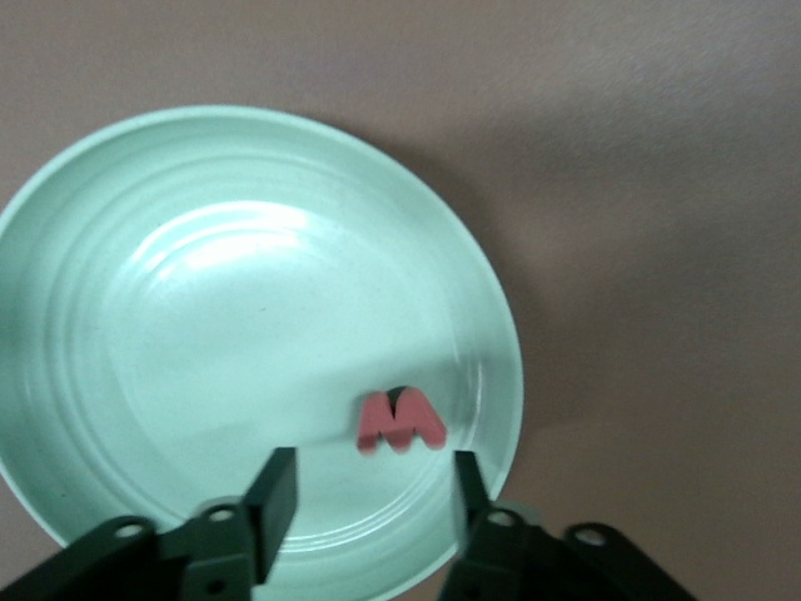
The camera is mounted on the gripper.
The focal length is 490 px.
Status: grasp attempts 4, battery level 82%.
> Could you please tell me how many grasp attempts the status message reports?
4 grasp attempts
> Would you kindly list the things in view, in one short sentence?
There is a mint-green plate, a pink letter-shaped piece and two black gripper fingers above a brown surface.
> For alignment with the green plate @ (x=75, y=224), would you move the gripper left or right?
Left.
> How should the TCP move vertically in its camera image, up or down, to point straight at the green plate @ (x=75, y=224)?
Up.
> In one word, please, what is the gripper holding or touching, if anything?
Nothing
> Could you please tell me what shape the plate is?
The plate is round.
